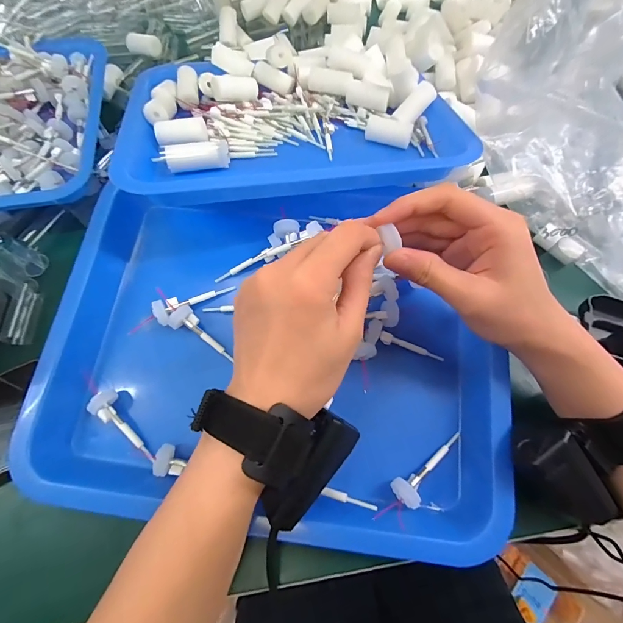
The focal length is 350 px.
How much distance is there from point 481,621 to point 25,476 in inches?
17.66

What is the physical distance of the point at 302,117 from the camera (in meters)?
0.33

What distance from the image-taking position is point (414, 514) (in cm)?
24.5

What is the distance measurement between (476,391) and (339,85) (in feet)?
1.00

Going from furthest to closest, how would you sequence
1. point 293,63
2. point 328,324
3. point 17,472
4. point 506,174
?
point 293,63, point 506,174, point 17,472, point 328,324

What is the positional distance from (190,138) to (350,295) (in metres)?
0.21

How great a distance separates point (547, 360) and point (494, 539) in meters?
0.12

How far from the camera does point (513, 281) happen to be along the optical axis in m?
0.19

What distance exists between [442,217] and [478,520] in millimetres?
203

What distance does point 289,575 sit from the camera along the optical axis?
0.24 meters

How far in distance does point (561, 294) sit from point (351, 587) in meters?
0.38

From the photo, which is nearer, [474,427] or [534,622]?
[474,427]

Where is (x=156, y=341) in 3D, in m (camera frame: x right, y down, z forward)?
(-0.134, 0.026, 0.303)

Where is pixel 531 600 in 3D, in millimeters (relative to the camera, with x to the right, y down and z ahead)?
(487, 637, 775)

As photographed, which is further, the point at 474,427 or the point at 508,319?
the point at 474,427

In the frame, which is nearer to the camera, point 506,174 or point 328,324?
point 328,324

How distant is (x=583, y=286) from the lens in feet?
1.00

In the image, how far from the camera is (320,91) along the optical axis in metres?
0.34

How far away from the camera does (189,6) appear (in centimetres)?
44.2

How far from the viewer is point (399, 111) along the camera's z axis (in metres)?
0.32

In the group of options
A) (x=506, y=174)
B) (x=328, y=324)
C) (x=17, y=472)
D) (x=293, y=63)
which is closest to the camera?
(x=328, y=324)

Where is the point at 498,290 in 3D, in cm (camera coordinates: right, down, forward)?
(10.5, -1.2, 19.3)

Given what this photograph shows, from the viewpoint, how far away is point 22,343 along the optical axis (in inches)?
11.74
